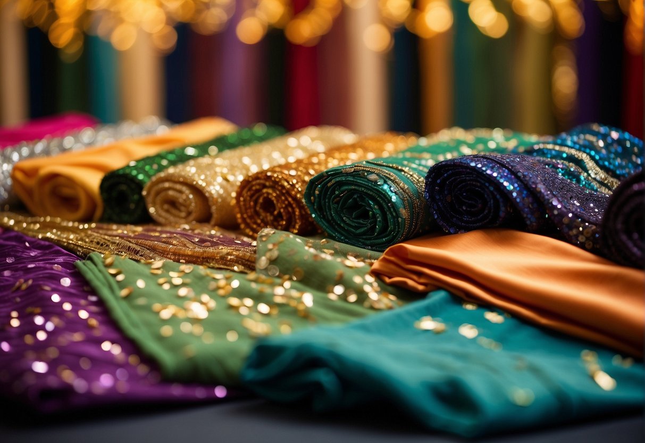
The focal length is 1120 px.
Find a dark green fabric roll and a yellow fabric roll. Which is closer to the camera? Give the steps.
Dark green fabric roll: pixel (393, 188), depth ≈ 115.0 cm
Yellow fabric roll: pixel (90, 167), depth ≈ 146.1 cm
Depths: 115.0 < 146.1
Answer: dark green fabric roll
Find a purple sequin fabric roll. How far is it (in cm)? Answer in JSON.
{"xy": [517, 197], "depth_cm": 109.1}
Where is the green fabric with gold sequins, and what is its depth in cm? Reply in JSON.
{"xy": [236, 302], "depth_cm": 104.4}
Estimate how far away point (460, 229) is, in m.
1.142
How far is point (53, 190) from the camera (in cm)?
144.8
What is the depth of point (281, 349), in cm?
93.8
